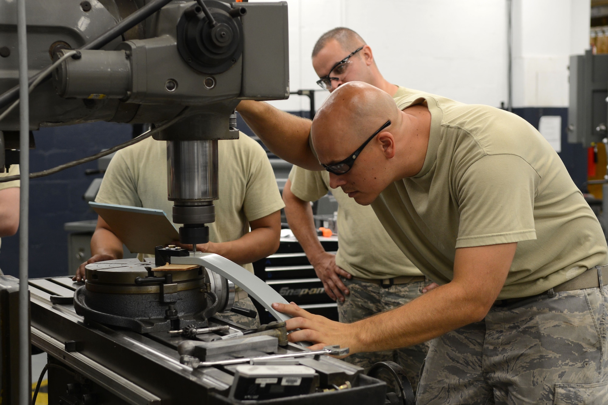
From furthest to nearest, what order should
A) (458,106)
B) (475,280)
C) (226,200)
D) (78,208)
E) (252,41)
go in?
(78,208), (226,200), (458,106), (475,280), (252,41)

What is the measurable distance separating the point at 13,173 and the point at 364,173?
1095mm

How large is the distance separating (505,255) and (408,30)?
176 inches

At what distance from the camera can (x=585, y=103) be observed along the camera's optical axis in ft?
11.9

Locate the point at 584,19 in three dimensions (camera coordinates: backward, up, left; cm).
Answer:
(-547, 170, -260)

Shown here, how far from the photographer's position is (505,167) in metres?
1.14

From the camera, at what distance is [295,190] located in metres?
2.39

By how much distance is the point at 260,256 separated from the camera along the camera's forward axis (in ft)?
6.17

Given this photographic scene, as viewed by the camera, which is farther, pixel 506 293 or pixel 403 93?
pixel 403 93

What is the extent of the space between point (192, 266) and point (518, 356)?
0.79 m

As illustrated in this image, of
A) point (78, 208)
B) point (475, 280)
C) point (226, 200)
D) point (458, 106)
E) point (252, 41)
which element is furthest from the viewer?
point (78, 208)

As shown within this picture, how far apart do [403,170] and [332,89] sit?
3.58 ft

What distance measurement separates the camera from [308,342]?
101 centimetres

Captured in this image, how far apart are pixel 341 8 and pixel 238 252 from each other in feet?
12.1

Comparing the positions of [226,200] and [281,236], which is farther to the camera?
[281,236]

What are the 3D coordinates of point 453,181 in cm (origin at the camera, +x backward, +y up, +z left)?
(-124, 4, -32)

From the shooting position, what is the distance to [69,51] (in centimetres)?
80

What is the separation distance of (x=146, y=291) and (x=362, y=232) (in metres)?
1.20

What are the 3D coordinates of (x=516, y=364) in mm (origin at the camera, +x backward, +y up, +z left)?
(-1371, -377, -494)

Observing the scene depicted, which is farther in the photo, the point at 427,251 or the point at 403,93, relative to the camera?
the point at 403,93

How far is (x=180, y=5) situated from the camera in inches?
34.4

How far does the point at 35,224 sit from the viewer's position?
420 cm

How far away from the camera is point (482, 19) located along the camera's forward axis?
5469 millimetres
